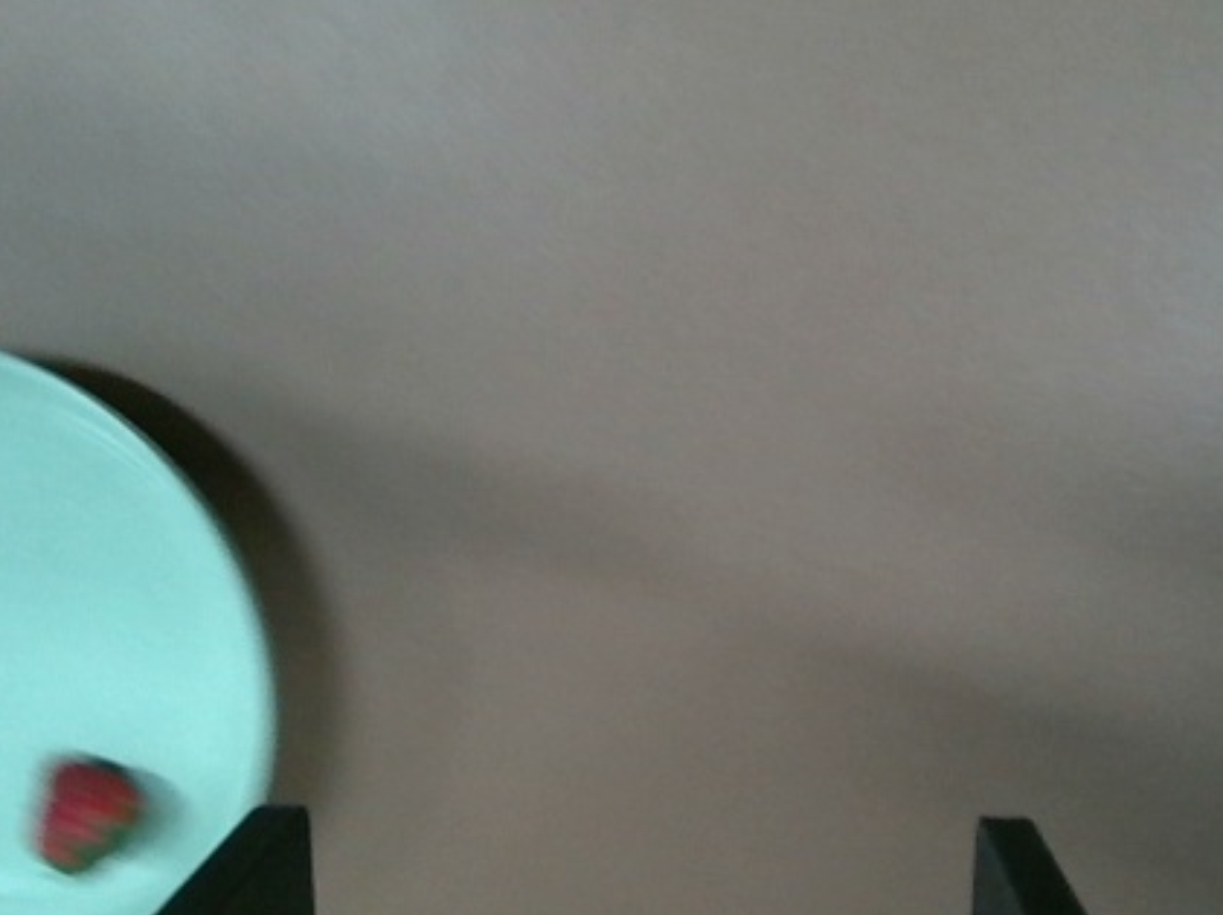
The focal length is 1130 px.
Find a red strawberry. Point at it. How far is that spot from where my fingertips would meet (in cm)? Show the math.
Where the fingertips would meet: pixel (644, 879), depth ~ 16.4 cm
Red strawberry: pixel (97, 803), depth ~ 34.4 cm
Ahead = object depth - fingertip depth = 34.4 - 16.4 = 18.0 cm
Right of the fingertips ~ -18.0 cm
Down from the fingertips ~ 4.5 cm
Straight-line distance = sqrt(ahead**2 + right**2 + down**2) = sqrt(18.0**2 + (-18.0)**2 + 4.5**2) = 25.9 cm
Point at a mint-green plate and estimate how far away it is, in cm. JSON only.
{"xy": [13, 594], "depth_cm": 34.9}
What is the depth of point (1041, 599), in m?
0.321
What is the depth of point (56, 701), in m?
0.352
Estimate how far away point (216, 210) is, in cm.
32.6
